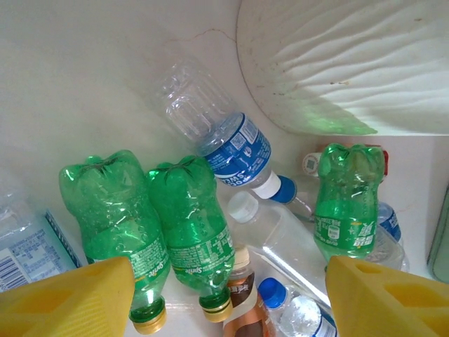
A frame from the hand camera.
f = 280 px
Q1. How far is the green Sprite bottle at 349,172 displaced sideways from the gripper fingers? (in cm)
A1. Right by 11.8 centimetres

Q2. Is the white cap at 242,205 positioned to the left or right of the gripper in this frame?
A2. Right

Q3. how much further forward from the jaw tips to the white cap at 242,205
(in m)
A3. 0.170 metres

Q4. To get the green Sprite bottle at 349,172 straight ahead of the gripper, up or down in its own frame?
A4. Down

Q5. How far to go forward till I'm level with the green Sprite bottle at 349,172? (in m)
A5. 0.171 metres

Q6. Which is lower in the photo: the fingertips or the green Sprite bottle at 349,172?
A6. The fingertips

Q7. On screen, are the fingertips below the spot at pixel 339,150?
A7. Yes

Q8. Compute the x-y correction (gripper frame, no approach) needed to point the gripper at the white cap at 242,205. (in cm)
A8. Right by 1.5 centimetres / down by 8.5 centimetres

